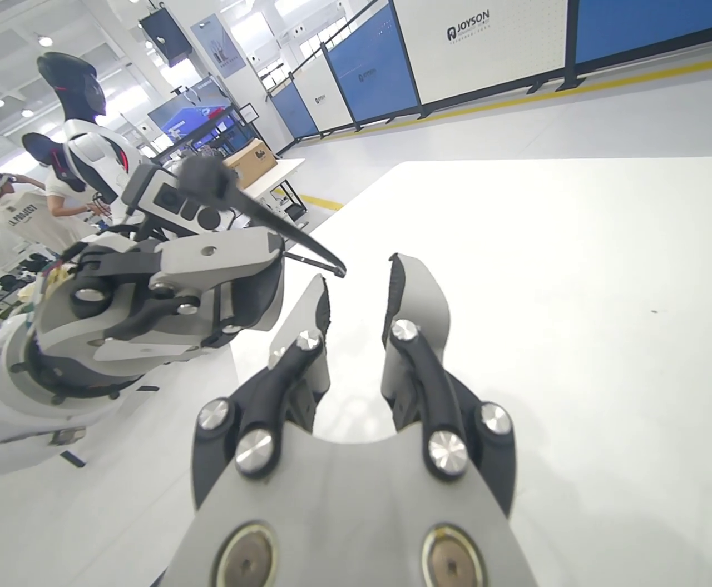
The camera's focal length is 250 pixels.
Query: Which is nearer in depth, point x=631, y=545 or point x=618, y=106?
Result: Point x=631, y=545.
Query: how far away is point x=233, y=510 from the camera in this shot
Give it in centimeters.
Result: About 5.0 centimeters.
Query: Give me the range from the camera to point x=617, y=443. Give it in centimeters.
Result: About 16.9 centimeters.
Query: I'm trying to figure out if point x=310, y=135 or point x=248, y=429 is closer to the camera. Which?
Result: Point x=248, y=429.
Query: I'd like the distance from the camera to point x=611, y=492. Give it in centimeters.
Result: About 15.6 centimeters.
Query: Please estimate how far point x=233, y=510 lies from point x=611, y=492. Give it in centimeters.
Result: About 22.7 centimeters.
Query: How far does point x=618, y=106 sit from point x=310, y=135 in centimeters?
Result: About 443.7 centimeters.
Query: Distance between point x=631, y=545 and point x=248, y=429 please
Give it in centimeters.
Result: About 22.7 centimeters.
